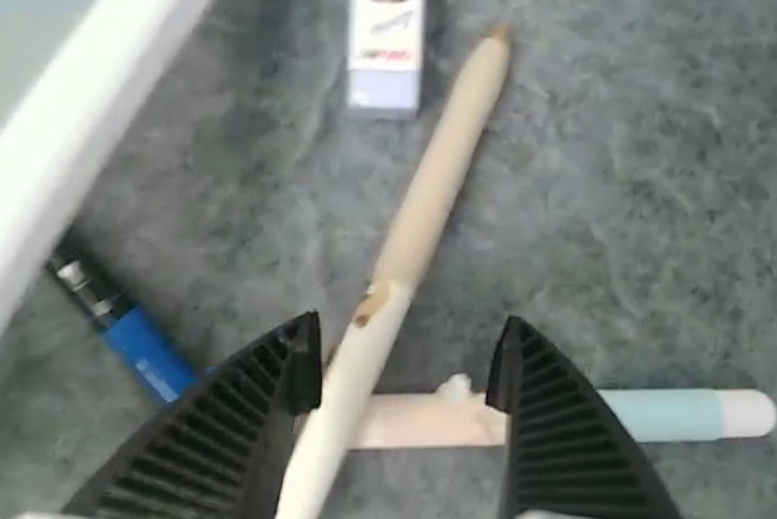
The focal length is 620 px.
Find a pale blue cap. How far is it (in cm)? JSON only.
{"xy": [651, 414], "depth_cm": 16.2}
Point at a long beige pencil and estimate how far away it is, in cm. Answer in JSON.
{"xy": [441, 172], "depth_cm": 16.4}
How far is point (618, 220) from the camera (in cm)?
17.3
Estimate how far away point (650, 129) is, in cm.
17.4
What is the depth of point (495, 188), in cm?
17.3
